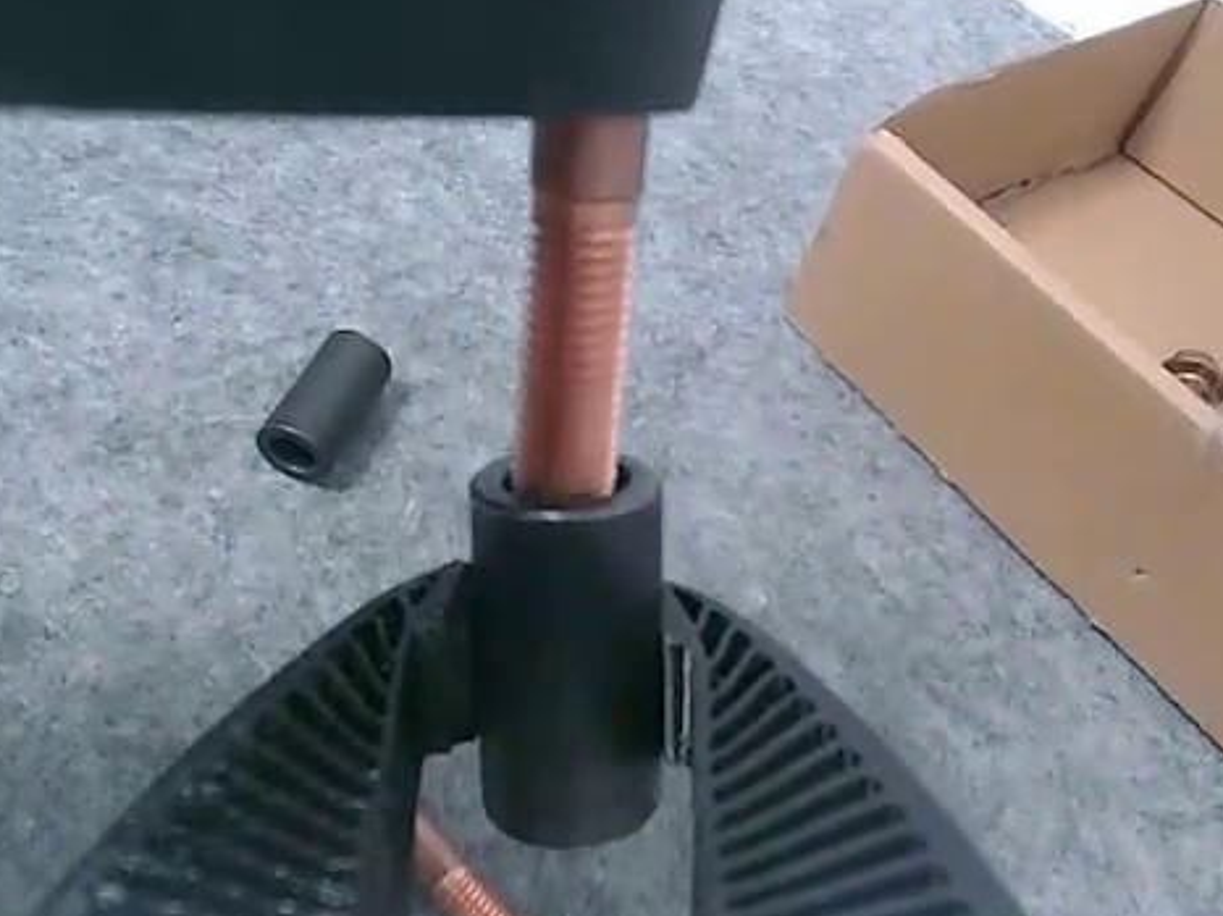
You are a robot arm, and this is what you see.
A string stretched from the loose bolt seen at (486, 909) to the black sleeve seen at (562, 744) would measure 4.4 in.
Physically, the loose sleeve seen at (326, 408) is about 1.5 in in length.
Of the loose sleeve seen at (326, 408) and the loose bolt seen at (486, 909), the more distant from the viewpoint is the loose sleeve.
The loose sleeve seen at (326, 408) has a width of 0.7 in.
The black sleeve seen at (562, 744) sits 4.8 in from the camera.
